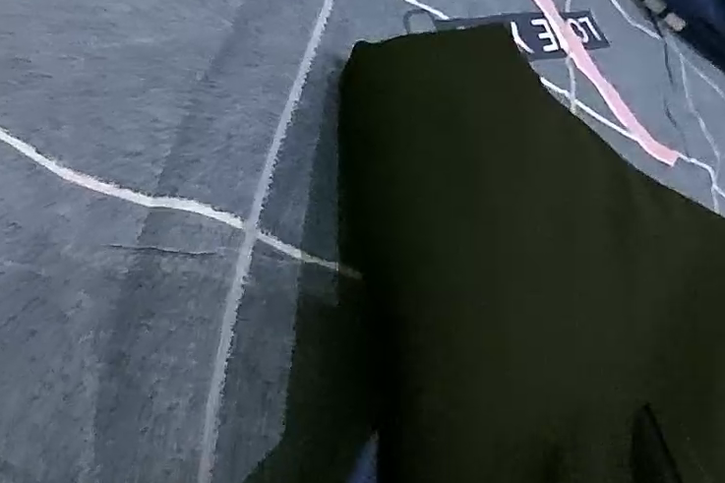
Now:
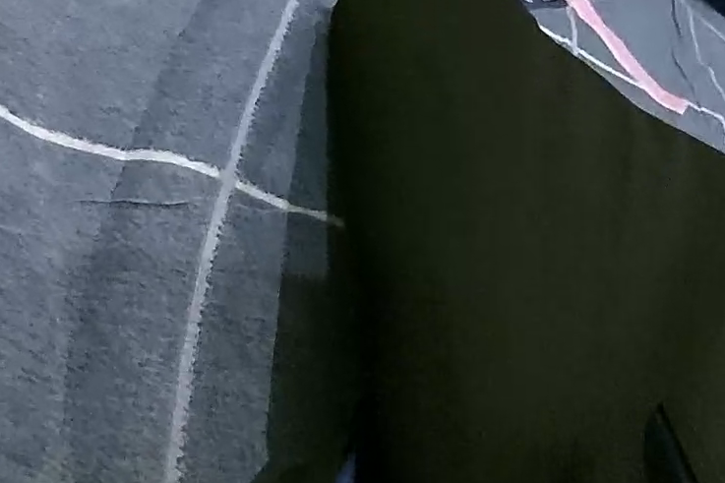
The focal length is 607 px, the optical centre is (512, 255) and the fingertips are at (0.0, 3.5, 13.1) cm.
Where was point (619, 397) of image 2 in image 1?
[613, 428]
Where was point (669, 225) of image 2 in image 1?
[662, 283]
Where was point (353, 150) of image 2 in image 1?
[367, 202]
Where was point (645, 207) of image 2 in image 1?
[640, 266]
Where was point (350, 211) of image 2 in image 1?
[366, 262]
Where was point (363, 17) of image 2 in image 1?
[377, 72]
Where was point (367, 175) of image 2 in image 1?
[380, 225]
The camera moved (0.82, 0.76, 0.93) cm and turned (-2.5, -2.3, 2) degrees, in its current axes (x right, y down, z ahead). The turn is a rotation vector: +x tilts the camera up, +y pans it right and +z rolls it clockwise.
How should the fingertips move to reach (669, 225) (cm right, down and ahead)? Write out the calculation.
Match in image 1: (662, 283)
Lens distortion: small
With the camera's turn undone = (662, 283) rotated by (2.5, 2.3, -2) degrees = (688, 251)
Shift in y = 251 - 225 = 26 px
Pixels from centre = 251 - 255 = -4 px
Depth = (focal length * move down - pixels from centre * move ahead) / shift = (607 * 0.76 - (-4) * 0.93) / 26 = (461.32 - (-3.72)) / 26 = 465.04 / 26 = 17.9 cm
Right of the camera = (x - centre x) * depth / focal length = (669 - 512) * 17.9 / 607 = 4.6 cm
Down from the camera = (y - centre y) * depth / focal length = (225 - 255) * 17.9 / 607 = -0.9 cm
Offset = (right, down, depth) - fingertips = (4.6, -0.9, 17.9) - (0.0, 3.5, 13.1) = (4.6, -4.4, 4.8) cm
If I closed now, would that point be between the fingertips? no
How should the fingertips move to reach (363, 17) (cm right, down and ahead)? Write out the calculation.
Match in image 1: (377, 72)
Lens distortion: too large to triangulate
Depth ~ 15.5 cm
Right of the camera ~ -4.1 cm
Down from the camera ~ -6.6 cm
Offset = (right, down, depth) - fingertips = (-4.1, -6.6, 15.5) - (0.0, 3.5, 13.1) = (-4.1, -10.1, 2.4) cm
If I closed now, would that point be between the fingertips? no
